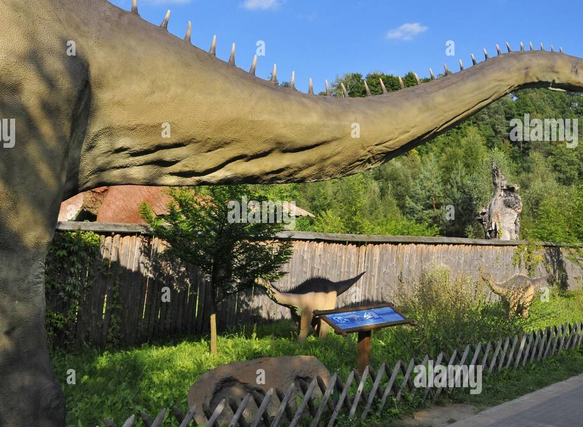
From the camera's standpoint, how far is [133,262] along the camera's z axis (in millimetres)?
9750

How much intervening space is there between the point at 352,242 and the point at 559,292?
10.7 metres

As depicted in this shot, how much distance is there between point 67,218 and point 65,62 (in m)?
14.7

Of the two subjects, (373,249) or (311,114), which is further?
(373,249)

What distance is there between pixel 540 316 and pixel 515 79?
34.1 feet

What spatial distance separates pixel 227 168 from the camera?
187 inches

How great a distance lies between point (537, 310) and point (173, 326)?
32.4 feet

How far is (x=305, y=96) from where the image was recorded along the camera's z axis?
5.01 meters

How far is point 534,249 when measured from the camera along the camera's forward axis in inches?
755

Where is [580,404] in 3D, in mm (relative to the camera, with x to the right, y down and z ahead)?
(3523, 2335, 7363)

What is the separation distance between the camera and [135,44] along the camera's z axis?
4.40 meters

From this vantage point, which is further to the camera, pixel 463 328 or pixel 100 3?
pixel 463 328

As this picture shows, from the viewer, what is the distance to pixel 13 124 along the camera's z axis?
12.4ft

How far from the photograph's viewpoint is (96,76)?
4223 mm

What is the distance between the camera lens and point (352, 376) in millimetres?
6008

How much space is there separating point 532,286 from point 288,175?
10.8 metres

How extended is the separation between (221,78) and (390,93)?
156 cm

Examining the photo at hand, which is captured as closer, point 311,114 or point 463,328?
point 311,114

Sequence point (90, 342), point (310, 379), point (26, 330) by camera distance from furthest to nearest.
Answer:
1. point (90, 342)
2. point (310, 379)
3. point (26, 330)

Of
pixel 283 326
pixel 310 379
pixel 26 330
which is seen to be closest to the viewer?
pixel 26 330

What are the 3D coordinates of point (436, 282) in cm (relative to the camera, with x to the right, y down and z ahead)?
(230, 110, 959)

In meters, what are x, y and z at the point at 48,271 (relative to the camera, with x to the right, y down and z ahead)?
(-3.63, 0.87, 8.72)

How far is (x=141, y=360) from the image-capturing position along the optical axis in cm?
813
